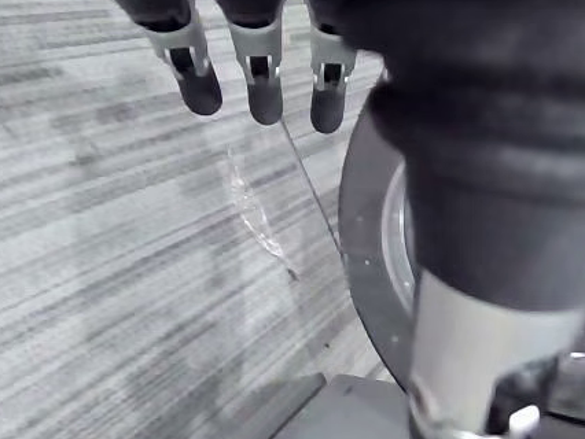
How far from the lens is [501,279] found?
2.50 inches

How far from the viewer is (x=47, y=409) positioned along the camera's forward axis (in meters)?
0.517

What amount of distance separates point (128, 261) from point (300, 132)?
1.333 feet

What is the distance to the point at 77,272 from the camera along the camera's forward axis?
21.91 inches

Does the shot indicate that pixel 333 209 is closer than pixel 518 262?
No

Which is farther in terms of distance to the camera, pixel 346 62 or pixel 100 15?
pixel 100 15

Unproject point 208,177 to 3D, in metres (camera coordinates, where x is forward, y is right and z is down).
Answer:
(0.686, -0.137, -0.068)

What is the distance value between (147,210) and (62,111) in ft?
0.562

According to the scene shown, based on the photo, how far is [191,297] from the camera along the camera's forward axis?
2.096ft

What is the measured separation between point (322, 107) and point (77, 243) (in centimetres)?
47.5

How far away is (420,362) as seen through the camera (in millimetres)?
88

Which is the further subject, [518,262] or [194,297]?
[194,297]

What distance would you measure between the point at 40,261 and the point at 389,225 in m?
0.422

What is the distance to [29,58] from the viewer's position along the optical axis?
0.563m

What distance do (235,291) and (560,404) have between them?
1.536 feet

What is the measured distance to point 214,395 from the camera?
0.634m

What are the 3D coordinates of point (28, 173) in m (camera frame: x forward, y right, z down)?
(0.541, -0.328, -0.058)

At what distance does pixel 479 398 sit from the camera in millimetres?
82

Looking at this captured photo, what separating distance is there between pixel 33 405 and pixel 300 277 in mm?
411

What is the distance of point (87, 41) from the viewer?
1.998ft

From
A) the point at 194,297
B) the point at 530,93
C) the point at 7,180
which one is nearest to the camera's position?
the point at 530,93

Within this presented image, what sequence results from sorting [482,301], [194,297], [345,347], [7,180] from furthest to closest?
[345,347] → [194,297] → [7,180] → [482,301]

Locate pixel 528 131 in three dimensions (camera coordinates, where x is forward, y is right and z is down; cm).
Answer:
(4.8, 2.9, -1.1)
